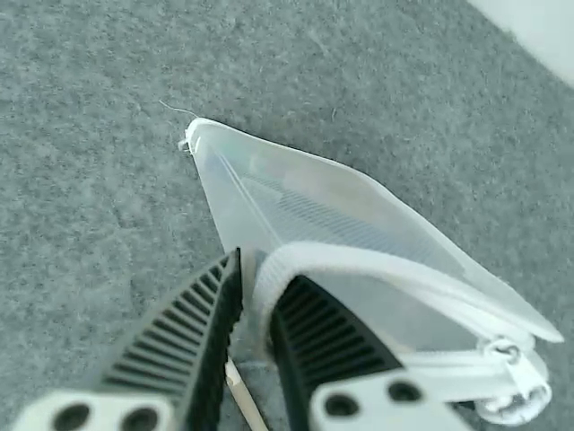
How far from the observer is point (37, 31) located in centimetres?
28.7

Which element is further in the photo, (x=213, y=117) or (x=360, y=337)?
(x=213, y=117)

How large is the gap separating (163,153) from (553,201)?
419 mm

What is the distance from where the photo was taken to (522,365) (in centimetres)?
13.7

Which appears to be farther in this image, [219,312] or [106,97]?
[106,97]

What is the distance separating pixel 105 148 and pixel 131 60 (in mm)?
72

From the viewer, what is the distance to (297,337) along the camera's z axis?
0.10 m

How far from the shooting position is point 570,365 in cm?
42.4

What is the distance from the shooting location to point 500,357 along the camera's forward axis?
0.455 feet

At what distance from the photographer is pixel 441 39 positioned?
16.58 inches

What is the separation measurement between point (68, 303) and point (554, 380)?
46.4 centimetres

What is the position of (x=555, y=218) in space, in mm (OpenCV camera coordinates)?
(300, 1, 452)

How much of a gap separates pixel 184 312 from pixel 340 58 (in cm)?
33.5

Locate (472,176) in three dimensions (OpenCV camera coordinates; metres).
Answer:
(0.191, -0.042, 0.417)

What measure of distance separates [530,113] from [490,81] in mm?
64

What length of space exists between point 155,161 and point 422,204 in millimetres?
245

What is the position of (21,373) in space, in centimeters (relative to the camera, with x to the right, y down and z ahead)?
(-17.1, 10.0, 26.1)

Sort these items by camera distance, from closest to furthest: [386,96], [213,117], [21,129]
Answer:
[21,129] → [213,117] → [386,96]

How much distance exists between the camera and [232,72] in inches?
13.38

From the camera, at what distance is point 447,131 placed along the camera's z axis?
413mm

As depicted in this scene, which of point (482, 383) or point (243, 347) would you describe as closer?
point (482, 383)

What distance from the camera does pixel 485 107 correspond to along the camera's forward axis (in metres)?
0.43

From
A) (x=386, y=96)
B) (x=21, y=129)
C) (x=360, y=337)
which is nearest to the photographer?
(x=360, y=337)
